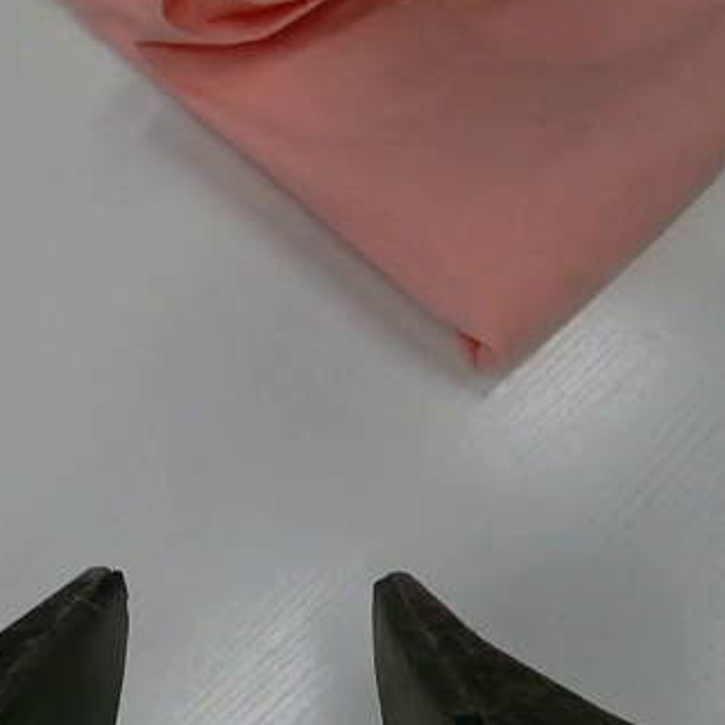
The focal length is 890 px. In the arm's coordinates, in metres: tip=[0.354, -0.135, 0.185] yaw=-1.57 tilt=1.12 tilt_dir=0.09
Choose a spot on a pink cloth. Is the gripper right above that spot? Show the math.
Pink cloth: pixel (497, 107)
Where the gripper would land: (353, 637)
Gap right in the image: about 0.059 m
Gap up in the image: about 0.191 m
Image right, in the arm's axes = (cos(yaw), sin(yaw)) = (cos(-1.57), sin(-1.57)) = (0.001, -1.000)
Image up, in the arm's axes = (-sin(yaw), cos(yaw)) = (1.000, 0.001)
Move = gap right * image right + gap up * image up = 0.059 * (0.001, -1.000) + 0.191 * (1.000, 0.001) = (0.191, -0.059) m
New position = tip + move = (0.354, -0.135) + (0.191, -0.059) = (0.545, -0.194) m
Length of the move = sqrt(0.191^2 + (-0.059)^2) = 0.200 m
Lined up (within 0.02 m)? 0.200 >= 0.02, so no
